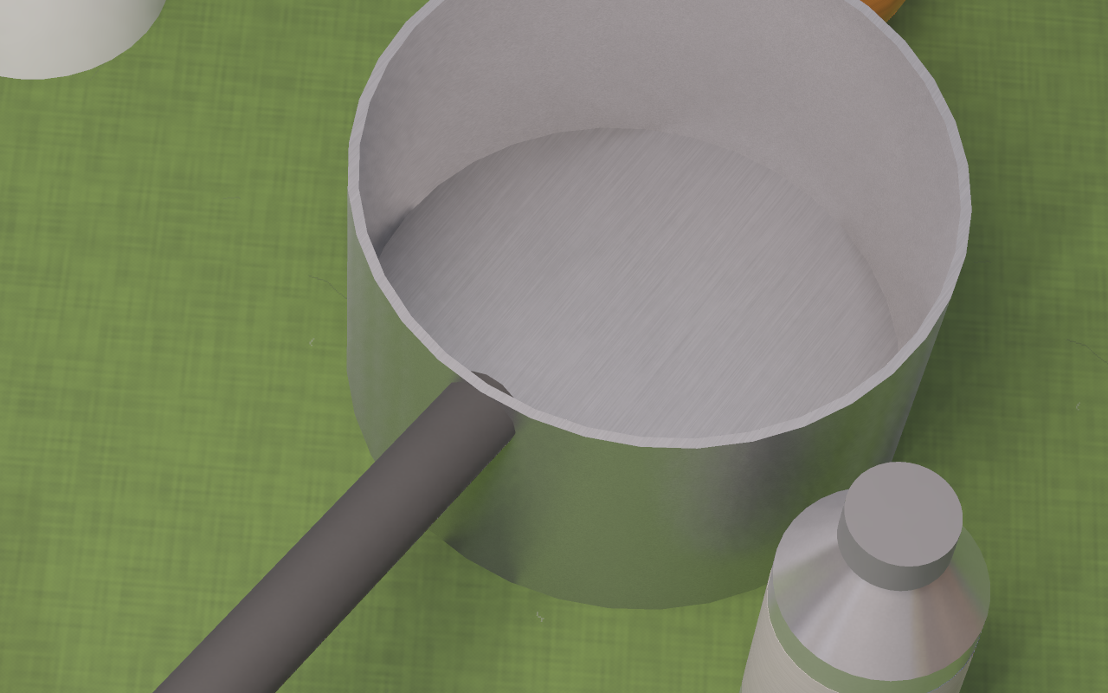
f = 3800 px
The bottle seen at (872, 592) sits 95.8 cm from the camera.
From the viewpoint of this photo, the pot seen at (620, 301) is 111.5 cm away.
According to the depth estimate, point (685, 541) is 103.2 cm from the camera.
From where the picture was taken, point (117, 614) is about 105.4 cm away.
